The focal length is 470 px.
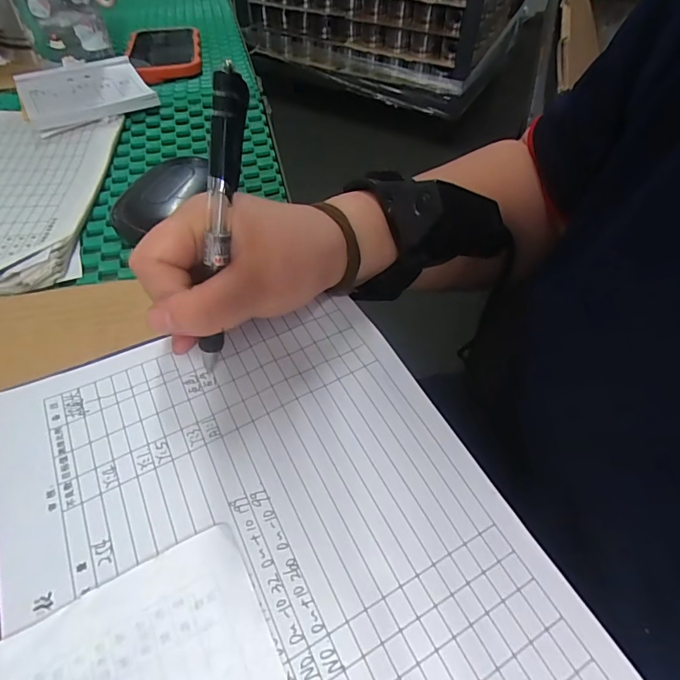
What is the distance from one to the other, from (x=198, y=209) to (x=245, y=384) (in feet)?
0.289

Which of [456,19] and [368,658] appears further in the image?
[456,19]

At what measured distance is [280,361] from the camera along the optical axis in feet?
0.793

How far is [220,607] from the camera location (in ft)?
0.590

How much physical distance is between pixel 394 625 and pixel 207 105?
420 millimetres

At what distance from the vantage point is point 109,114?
1.250ft

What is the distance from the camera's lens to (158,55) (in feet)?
1.835

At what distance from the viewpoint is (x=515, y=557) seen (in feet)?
0.647

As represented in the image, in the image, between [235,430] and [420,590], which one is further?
[235,430]

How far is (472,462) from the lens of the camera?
21.6cm

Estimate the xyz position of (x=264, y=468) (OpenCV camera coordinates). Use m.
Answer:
(-0.033, 0.055, 0.210)

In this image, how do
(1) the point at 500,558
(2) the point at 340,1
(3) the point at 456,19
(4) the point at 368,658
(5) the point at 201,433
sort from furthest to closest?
(2) the point at 340,1
(3) the point at 456,19
(5) the point at 201,433
(1) the point at 500,558
(4) the point at 368,658

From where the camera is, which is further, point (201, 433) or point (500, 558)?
point (201, 433)

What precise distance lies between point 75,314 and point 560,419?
0.271 meters

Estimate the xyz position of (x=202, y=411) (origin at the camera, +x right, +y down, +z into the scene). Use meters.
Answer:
(-0.067, 0.033, 0.226)

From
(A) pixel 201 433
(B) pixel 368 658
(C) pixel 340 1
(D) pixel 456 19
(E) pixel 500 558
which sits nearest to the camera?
(B) pixel 368 658

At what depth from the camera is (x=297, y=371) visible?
23.8cm

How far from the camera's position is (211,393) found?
23.2cm

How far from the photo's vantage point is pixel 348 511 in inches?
7.98

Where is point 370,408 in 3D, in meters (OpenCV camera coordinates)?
(0.013, 0.031, 0.227)

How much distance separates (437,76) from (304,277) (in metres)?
2.076

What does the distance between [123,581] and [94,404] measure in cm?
8.3

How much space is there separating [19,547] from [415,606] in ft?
0.508
